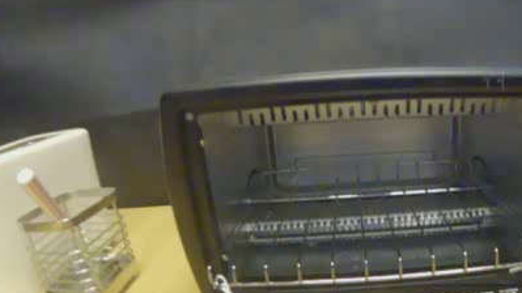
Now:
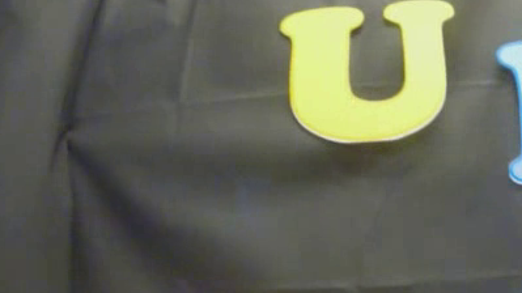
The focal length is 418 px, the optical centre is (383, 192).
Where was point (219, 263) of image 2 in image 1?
[51, 97]
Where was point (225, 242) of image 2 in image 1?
[60, 82]
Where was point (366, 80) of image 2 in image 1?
out of view
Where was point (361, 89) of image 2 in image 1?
out of view
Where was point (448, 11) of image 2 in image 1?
out of view
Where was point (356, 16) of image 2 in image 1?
out of view
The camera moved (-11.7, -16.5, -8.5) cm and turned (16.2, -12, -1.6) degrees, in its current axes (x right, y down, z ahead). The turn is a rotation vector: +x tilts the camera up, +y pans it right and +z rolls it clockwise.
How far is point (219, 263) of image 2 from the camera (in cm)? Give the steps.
Same point in image 1: (51, 97)
Lens distortion: too large to triangulate
Depth by eye ≈ 76.3 cm
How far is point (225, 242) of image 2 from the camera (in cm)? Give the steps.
Same point in image 1: (60, 82)
Lens distortion: too large to triangulate
Depth by eye ≈ 76.3 cm
